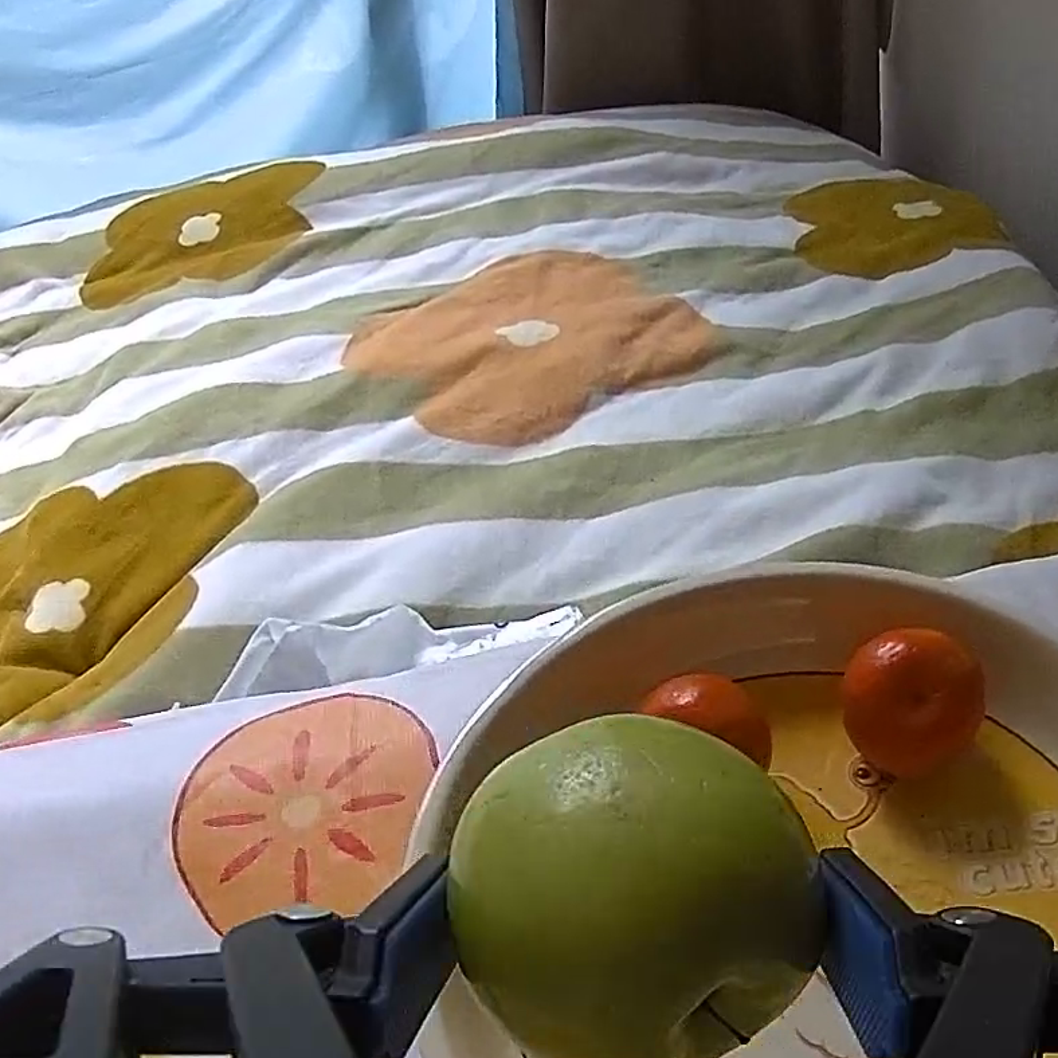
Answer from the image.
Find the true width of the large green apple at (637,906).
The large green apple at (637,906): about 4.7 cm.
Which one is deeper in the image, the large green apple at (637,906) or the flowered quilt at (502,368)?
The flowered quilt is more distant.
